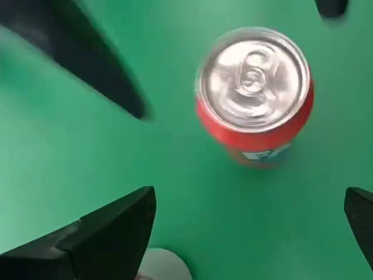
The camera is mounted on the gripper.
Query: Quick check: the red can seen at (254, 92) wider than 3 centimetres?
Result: yes
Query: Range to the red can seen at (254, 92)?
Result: approx. 5.0 inches
